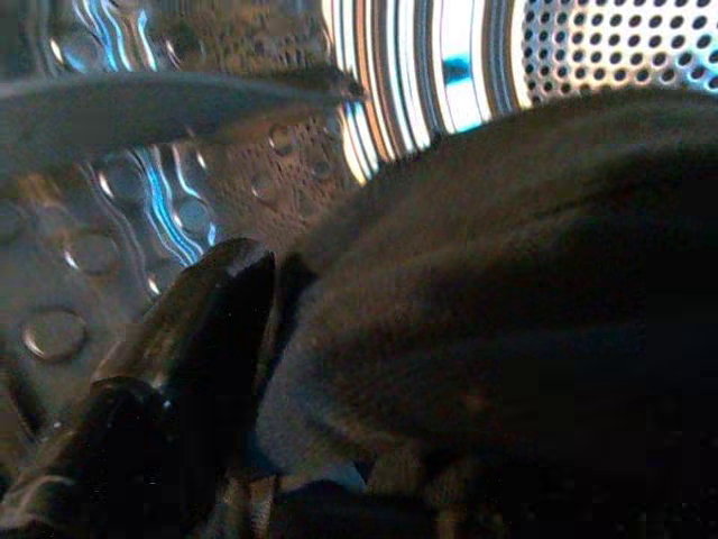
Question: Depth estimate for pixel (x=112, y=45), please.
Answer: ~266 millimeters

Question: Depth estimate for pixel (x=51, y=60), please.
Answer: ~233 millimeters

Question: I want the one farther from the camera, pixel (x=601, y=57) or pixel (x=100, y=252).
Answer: pixel (x=601, y=57)

